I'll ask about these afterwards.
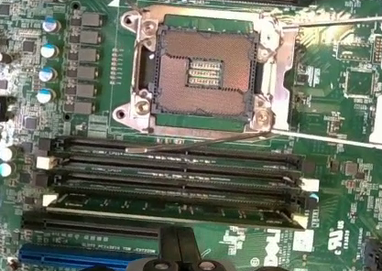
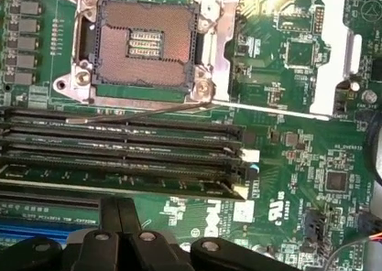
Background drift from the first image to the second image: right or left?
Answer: Left
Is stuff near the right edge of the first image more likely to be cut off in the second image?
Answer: No
